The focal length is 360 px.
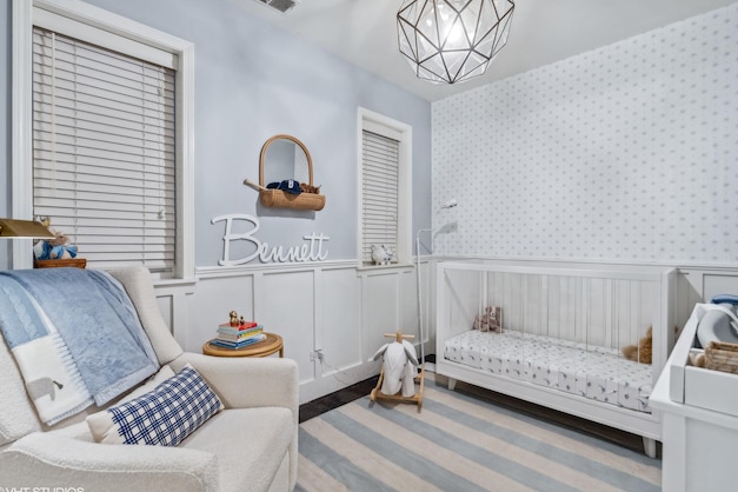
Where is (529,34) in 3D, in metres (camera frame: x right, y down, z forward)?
(1.09, -1.43, 2.43)

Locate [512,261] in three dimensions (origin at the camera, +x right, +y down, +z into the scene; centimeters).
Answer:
(123, 14, 308)

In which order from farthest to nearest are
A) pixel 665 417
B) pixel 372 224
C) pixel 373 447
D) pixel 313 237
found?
pixel 372 224
pixel 313 237
pixel 373 447
pixel 665 417

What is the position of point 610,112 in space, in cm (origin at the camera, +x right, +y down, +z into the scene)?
(174, -96, 259)

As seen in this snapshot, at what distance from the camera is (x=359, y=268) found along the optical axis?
113 inches

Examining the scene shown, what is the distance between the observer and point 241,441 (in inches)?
46.7

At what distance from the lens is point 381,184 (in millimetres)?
3297

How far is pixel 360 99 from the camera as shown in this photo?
2.90m

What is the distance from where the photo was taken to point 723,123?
2.20 meters

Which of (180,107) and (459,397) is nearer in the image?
(180,107)

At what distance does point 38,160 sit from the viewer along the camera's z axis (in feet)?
5.21

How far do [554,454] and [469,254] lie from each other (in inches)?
71.0

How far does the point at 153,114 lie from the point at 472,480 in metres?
2.47

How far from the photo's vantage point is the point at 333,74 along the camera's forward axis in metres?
2.69

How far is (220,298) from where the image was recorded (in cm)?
209

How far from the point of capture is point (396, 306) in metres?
3.22

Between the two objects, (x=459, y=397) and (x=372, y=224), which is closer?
(x=459, y=397)

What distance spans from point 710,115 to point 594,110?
65 centimetres

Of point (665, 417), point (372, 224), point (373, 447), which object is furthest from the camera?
point (372, 224)

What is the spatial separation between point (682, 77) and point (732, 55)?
235mm

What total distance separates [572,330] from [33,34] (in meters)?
3.44

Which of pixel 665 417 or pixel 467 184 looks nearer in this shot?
pixel 665 417

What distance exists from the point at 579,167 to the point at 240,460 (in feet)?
9.43
